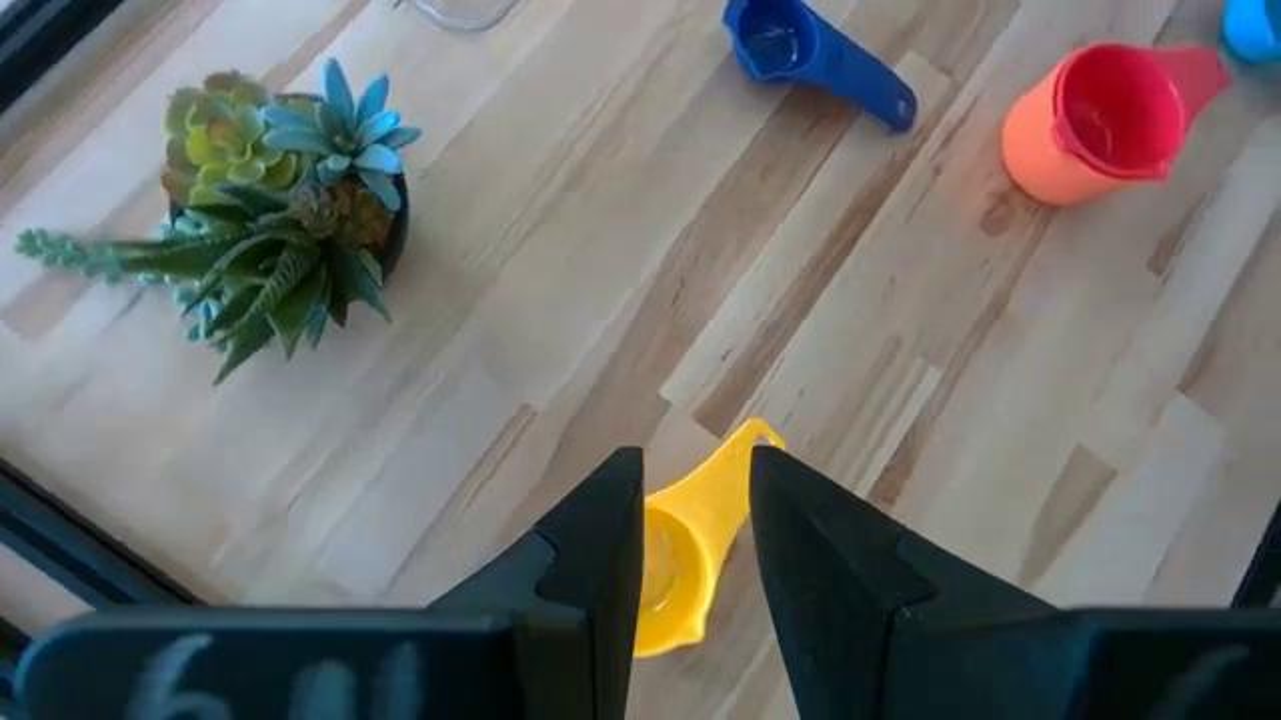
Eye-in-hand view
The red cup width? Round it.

9 cm

